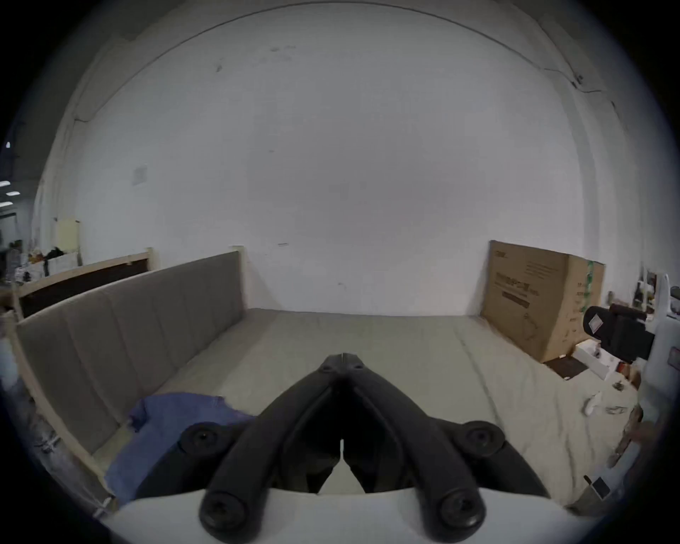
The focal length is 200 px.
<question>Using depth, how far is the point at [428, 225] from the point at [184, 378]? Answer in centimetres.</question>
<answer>about 131.4 cm</answer>
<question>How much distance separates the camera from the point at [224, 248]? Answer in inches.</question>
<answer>about 43.2 in</answer>
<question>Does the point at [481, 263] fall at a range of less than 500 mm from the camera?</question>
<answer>no</answer>
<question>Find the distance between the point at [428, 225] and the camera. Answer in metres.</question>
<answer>about 1.033 m</answer>
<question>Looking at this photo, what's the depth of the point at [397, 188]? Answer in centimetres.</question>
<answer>about 99.9 cm</answer>
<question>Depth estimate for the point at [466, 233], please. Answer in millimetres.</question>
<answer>about 1029 mm</answer>
